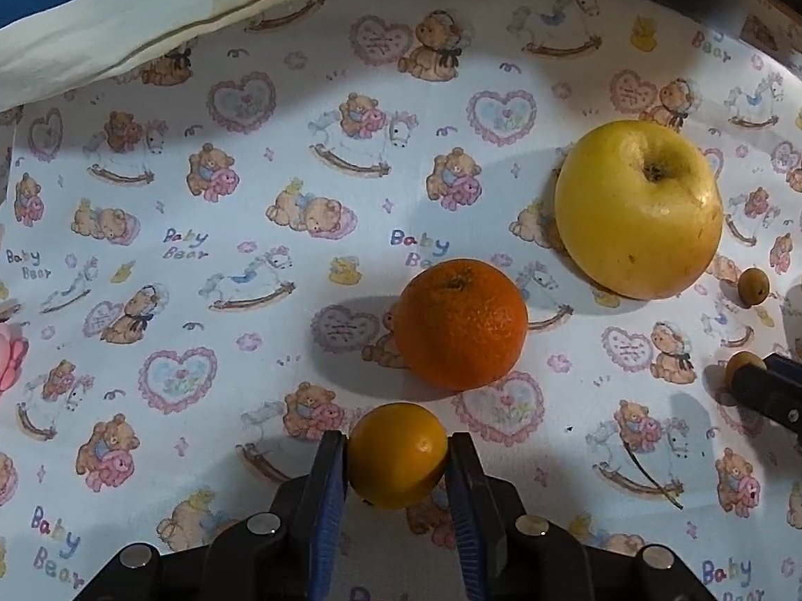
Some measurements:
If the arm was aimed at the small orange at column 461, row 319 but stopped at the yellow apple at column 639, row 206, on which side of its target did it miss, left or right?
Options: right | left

right

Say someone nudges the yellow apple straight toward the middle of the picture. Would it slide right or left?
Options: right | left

left

